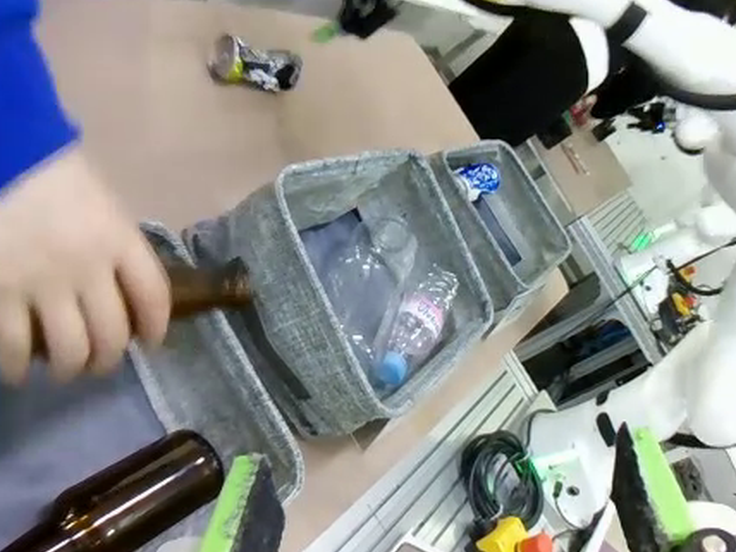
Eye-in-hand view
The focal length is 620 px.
- Distance of the basket at (x=540, y=203) from camera < 240 cm?
- yes
- At what distance from the camera does point (x=504, y=515) appear, in centimeters?
- 86.2 cm
- From this vantage point, how far off is the black can at (x=255, y=66), in centimeters?
- 68.8 cm
- Tell me the distance from the viewpoint to point (x=611, y=544). Answer in centimeters.
- 94.4 cm
